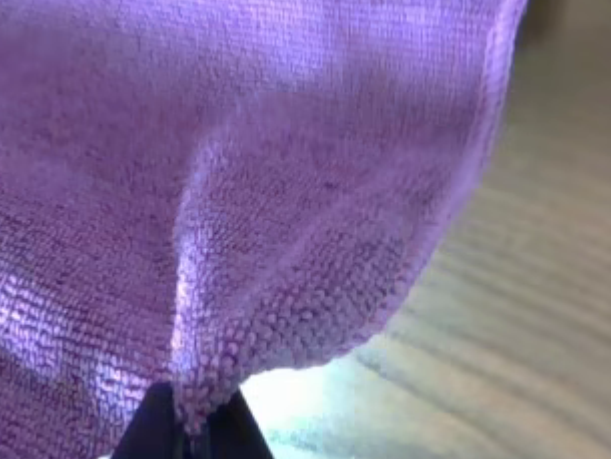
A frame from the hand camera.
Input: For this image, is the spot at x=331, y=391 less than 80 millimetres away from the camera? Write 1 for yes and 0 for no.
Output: 0
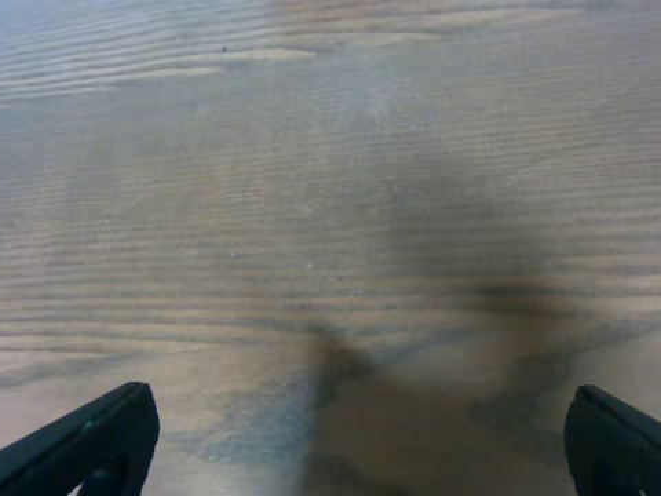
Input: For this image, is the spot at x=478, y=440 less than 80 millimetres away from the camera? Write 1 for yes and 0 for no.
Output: 0
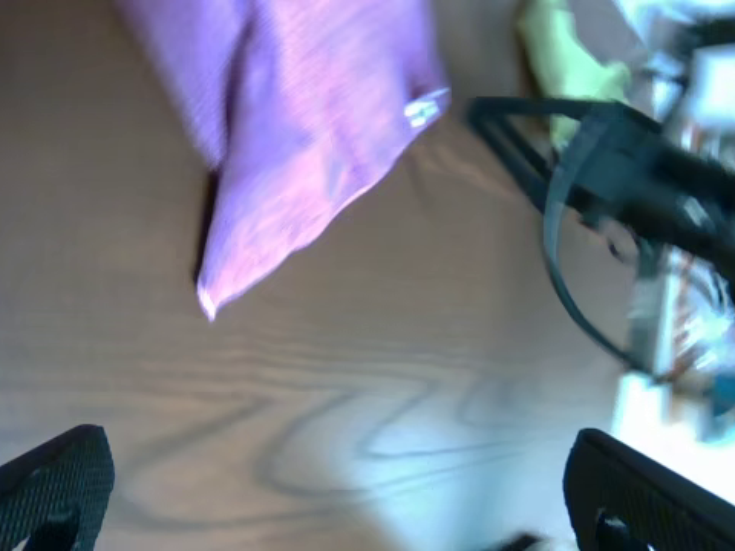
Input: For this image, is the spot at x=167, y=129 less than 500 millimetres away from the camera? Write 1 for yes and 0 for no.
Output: 1
